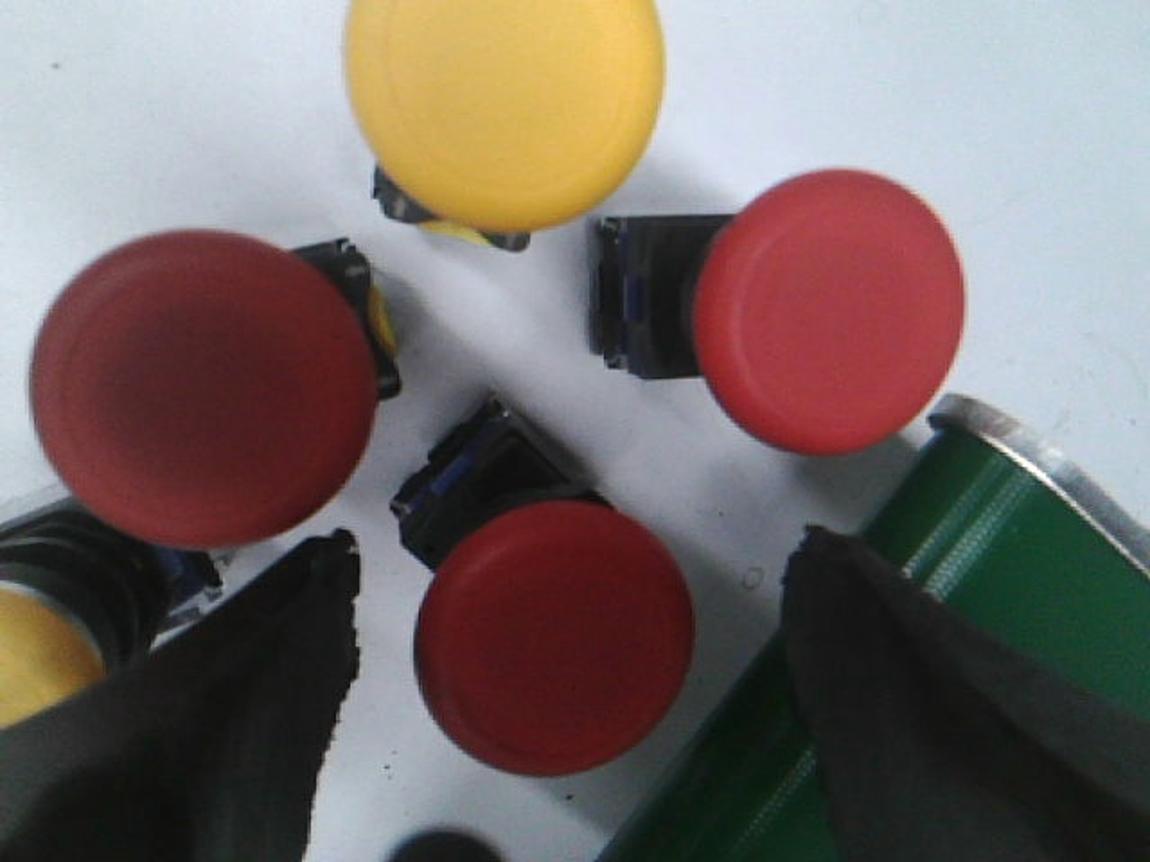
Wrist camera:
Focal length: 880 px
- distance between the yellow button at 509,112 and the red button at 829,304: 5 cm
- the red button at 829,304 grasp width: 4 cm
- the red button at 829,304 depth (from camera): 12 cm
